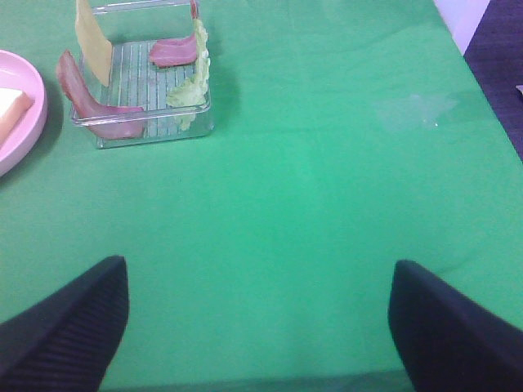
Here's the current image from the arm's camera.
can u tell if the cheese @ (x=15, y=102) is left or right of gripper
left
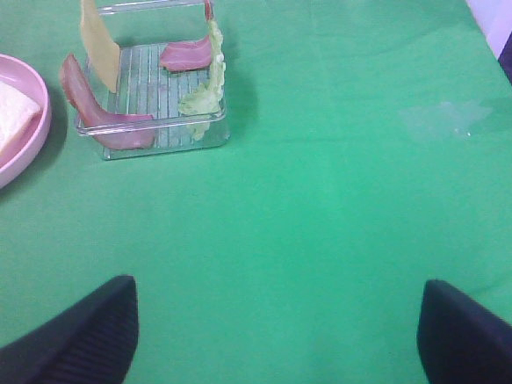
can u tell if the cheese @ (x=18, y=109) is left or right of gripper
left
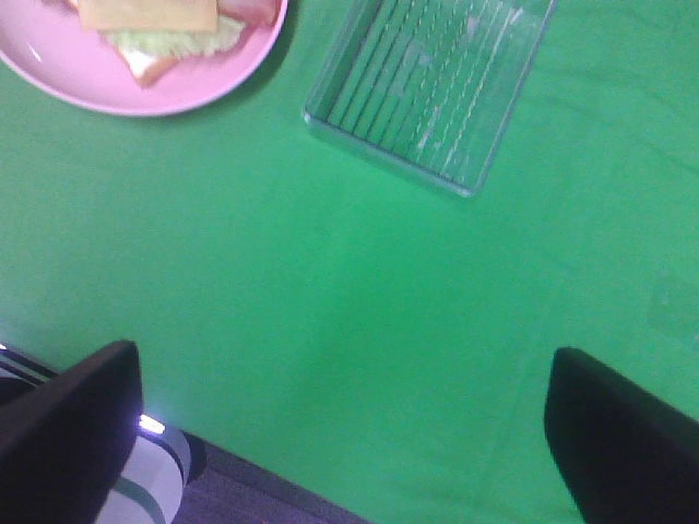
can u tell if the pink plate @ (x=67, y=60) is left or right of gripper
left
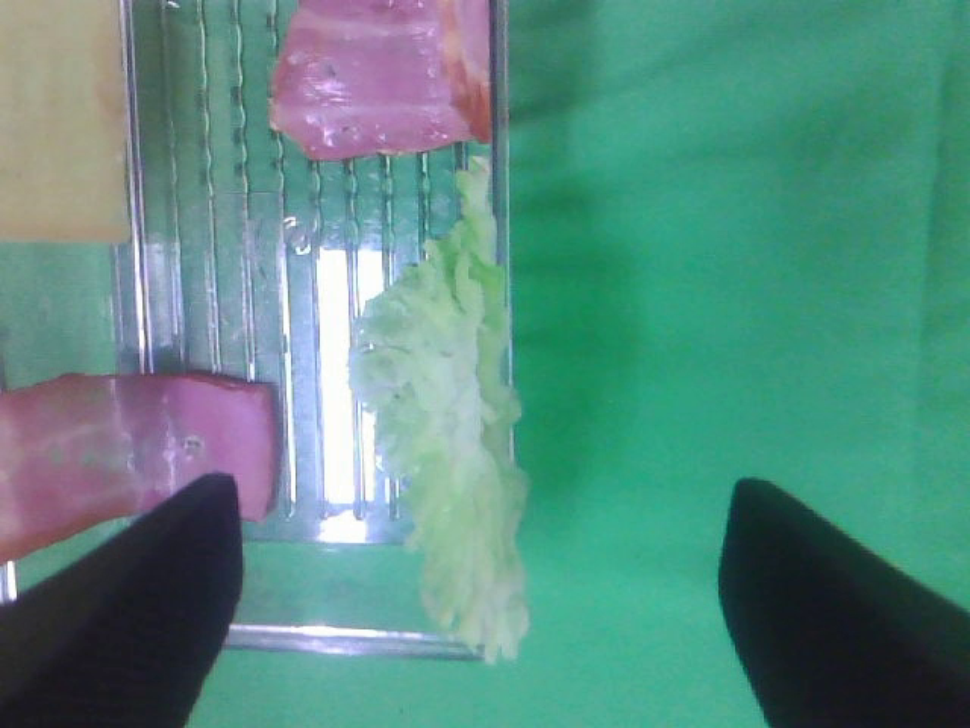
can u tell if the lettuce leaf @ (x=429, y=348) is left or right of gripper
left
